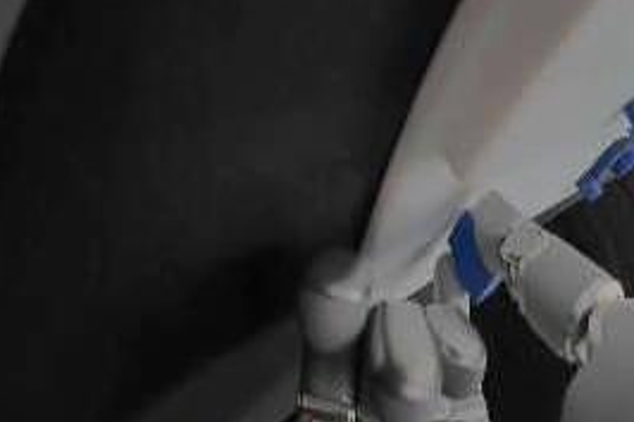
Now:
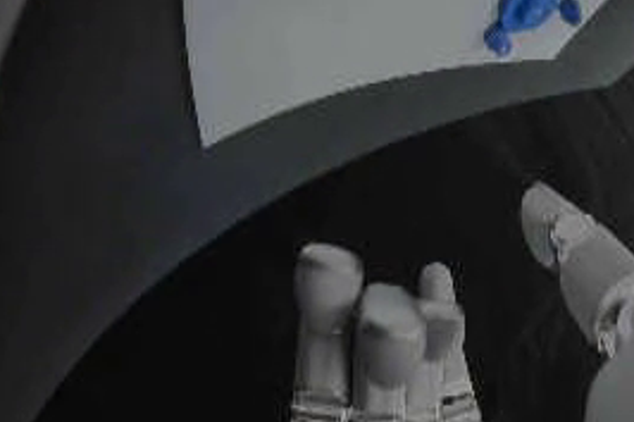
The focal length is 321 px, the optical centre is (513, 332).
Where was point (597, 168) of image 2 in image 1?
[611, 236]
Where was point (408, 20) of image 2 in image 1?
[538, 197]
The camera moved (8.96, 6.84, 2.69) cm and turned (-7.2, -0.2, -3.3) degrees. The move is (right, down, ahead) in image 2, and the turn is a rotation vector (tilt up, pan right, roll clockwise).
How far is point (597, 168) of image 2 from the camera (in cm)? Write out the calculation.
Same point in image 1: (611, 236)
Lens distortion: too large to triangulate
Depth by eye: about 108.9 cm
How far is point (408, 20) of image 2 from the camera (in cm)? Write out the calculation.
Same point in image 1: (538, 197)
Lens distortion: too large to triangulate
Depth by eye: about 16.4 cm
